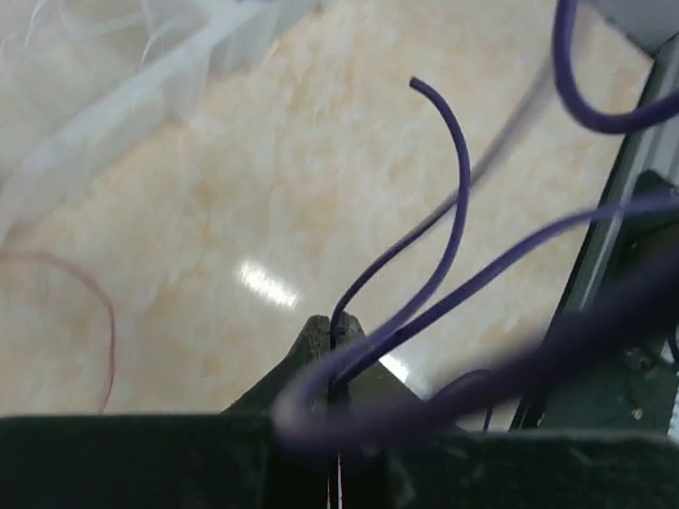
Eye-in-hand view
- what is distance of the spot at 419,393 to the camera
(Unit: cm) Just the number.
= 35.9
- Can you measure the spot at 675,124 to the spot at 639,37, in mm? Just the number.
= 135
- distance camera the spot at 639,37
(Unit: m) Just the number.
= 0.604
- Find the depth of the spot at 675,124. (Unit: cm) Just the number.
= 53.9
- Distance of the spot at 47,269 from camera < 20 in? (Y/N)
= Y.
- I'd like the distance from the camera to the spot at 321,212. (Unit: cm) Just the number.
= 37.0
